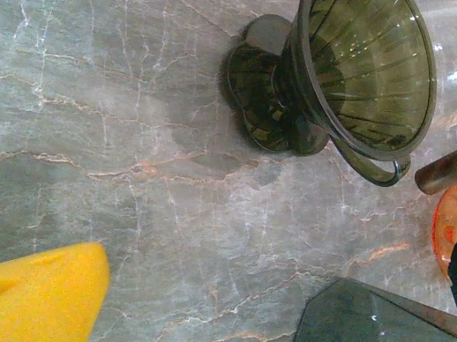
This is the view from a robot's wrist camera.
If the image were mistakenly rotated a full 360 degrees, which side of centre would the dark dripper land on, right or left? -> Right.
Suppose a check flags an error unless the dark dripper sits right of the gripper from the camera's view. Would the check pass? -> Yes.
